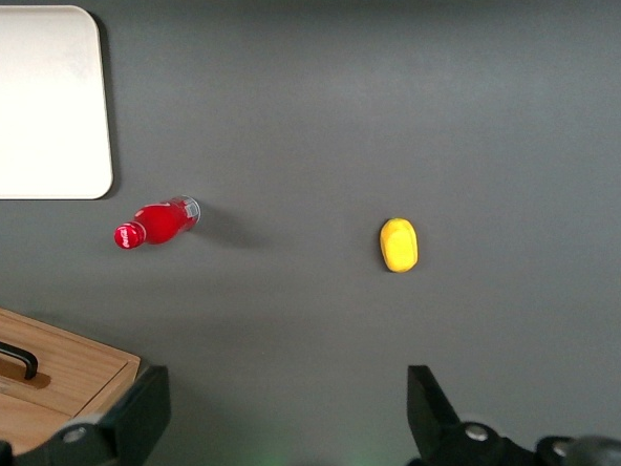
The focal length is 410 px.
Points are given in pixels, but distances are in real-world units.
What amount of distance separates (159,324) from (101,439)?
592 millimetres

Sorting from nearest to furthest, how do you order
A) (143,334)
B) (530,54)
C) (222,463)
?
(530,54) → (143,334) → (222,463)

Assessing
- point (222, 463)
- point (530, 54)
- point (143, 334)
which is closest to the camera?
point (530, 54)

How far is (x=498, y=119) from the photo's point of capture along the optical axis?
1.898 feet

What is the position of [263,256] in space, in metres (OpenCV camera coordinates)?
(-0.072, 0.036, 0.622)

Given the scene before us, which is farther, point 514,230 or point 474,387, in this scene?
point 474,387

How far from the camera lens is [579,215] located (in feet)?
1.98

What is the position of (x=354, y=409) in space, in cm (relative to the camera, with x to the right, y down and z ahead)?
(7.2, 29.5, 67.2)

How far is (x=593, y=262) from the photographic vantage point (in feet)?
2.03

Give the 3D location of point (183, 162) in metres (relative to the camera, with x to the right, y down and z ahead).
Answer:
(-0.188, -0.105, 0.596)

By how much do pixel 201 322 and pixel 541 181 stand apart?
1.848 ft

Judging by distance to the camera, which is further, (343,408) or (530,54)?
(343,408)

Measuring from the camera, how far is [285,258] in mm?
622

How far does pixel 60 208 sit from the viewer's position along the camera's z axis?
2.007 feet

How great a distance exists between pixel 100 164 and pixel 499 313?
65.4 centimetres

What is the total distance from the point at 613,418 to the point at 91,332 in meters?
0.87

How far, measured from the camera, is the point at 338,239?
0.61 meters

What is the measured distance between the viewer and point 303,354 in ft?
2.14

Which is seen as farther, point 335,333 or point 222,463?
point 222,463

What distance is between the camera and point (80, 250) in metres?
0.62

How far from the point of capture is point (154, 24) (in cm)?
55.9

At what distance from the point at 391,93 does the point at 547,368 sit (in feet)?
1.66

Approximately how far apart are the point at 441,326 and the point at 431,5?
1.546 ft
